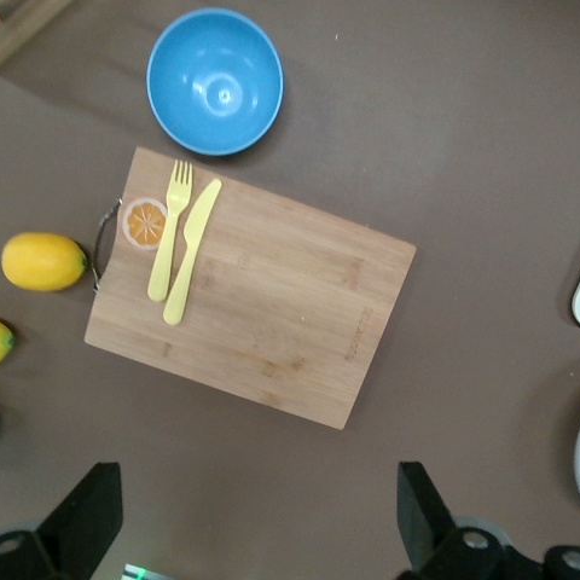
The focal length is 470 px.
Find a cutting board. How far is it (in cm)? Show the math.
Position in the image: (295, 286)
Opposite edges: (114, 244), (378, 340)
Span in the image = √((378 − 114)² + (340 − 244)²) = 281 px
Real span ≈ 32.2 cm
Distance = focal length × real span ÷ span in the image = 470 × 32.2 ÷ 281 = 53.9 cm
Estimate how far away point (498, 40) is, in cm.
49.3
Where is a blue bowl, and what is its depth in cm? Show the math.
Position in the image: (215, 75)
Opposite edges: (164, 31), (265, 131)
Span in the image = √((265 − 164)² + (131 − 31)²) = 142 px
Real span ≈ 13.4 cm
Distance = focal length × real span ÷ span in the image = 470 × 13.4 ÷ 142 = 44.4 cm
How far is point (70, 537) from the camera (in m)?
0.12
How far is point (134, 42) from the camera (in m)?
0.50
